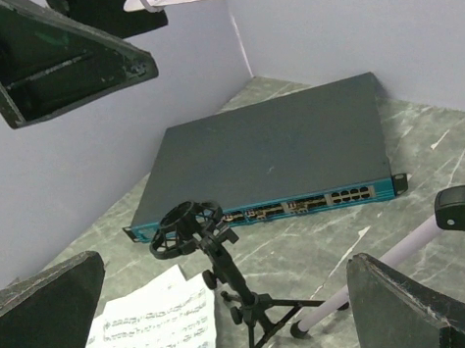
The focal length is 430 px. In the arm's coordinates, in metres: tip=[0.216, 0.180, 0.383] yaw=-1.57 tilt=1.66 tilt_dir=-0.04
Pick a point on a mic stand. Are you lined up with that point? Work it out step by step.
Mic stand: pixel (225, 259)
Going straight down, the gripper lands: below the image
Gap right in the image ≈ -0.096 m
Gap up in the image ≈ 0.181 m
Image right, in the arm's axes = (cos(yaw), sin(yaw)) = (cos(-1.57), sin(-1.57)) = (0.001, -1.000)
Image up, in the arm's axes = (-sin(yaw), cos(yaw)) = (1.000, 0.001)
Move = gap right × image right + gap up × image up = -0.096 × (0.001, -1.000) + 0.181 × (1.000, 0.001) = (0.181, 0.096) m
Goal = tip + move = (0.216, 0.180) + (0.181, 0.096) = (0.397, 0.276) m
Length of the move = √(0.181² + 0.096²) = 0.205 m
Lined up (within 0.02 m)? 0.205 ≥ 0.02, so no
